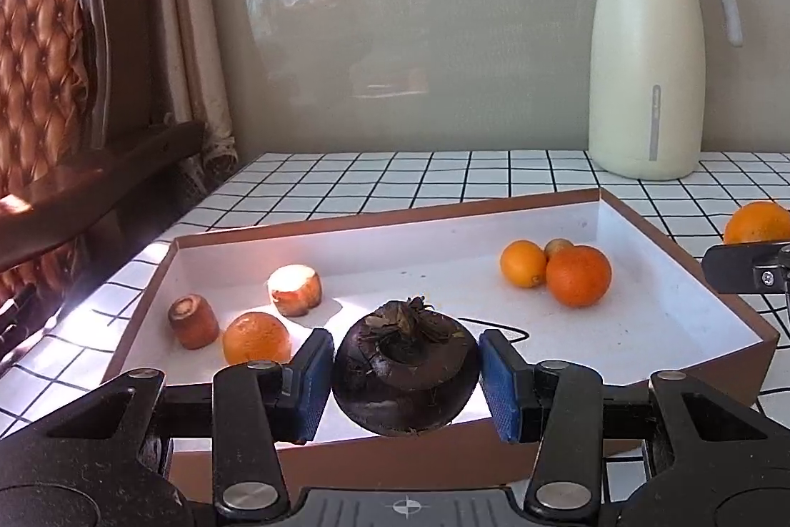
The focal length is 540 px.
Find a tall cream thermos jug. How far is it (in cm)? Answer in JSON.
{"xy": [648, 49], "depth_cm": 48.4}
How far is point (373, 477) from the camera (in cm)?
20.0
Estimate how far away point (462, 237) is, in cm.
40.1
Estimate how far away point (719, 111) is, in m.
0.61
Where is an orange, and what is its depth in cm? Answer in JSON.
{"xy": [580, 272], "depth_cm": 32.2}
